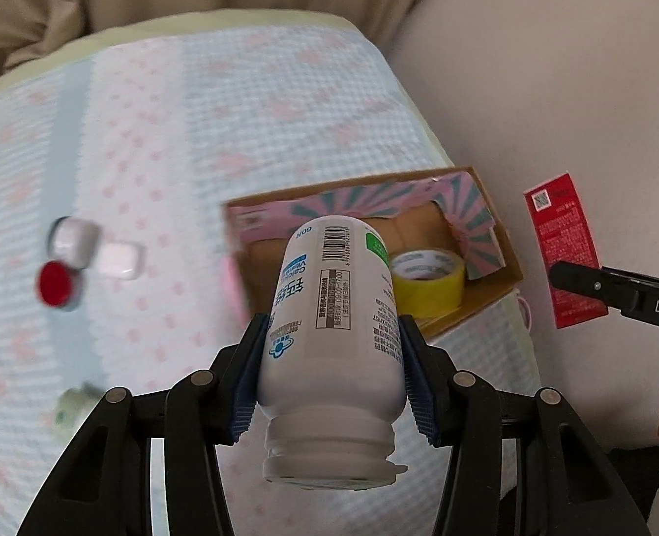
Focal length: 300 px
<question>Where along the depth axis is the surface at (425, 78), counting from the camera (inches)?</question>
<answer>25.1 inches</answer>
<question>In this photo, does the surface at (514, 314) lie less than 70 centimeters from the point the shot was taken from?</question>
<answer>yes</answer>
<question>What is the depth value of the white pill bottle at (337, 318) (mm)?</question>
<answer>95 millimeters</answer>
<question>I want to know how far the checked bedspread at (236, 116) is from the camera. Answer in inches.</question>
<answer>14.8 inches</answer>
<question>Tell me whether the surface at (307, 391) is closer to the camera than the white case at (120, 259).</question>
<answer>yes</answer>
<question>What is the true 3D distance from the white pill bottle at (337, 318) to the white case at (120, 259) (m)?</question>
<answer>0.304 meters</answer>
